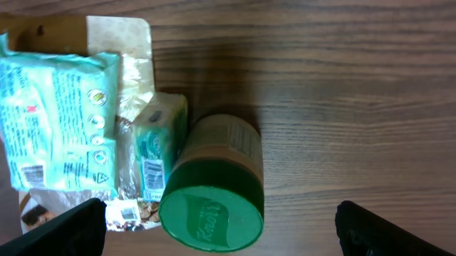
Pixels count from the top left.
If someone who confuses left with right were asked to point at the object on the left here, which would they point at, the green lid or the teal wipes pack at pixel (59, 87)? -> the green lid
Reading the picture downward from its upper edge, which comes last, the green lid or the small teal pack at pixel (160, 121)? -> the green lid
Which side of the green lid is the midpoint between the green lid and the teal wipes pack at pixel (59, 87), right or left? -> left
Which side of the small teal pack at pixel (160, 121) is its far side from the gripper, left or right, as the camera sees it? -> left
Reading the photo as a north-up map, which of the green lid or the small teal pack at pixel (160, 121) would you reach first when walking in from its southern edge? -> the green lid
